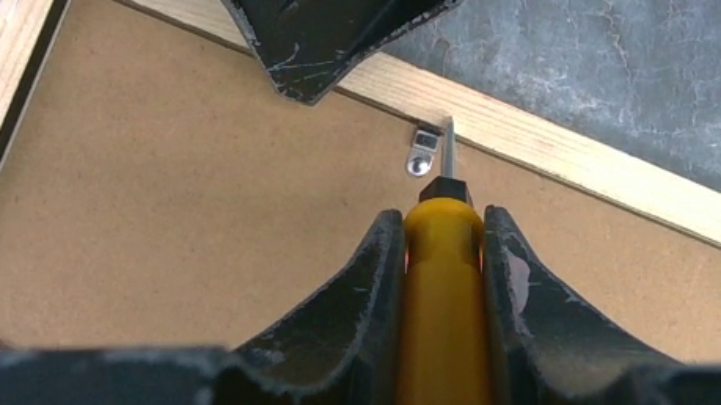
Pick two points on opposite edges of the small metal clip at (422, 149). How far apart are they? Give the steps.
True size: about 1.7 cm
Edges: (414, 176), (429, 127)
Size in the image = sqrt((429 - 414)^2 + (176 - 127)^2) = 51 px
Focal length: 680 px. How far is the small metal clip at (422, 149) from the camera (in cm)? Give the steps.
Depth = focal length * true size / size in the image = 680 * 1.7 / 51 = 22.7 cm
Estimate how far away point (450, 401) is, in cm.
9.6
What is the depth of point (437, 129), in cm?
21.9
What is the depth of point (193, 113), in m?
0.216
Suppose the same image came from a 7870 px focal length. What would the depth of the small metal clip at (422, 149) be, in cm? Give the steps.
Depth = focal length * true size / size in the image = 7870 * 1.7 / 51 = 262.3 cm
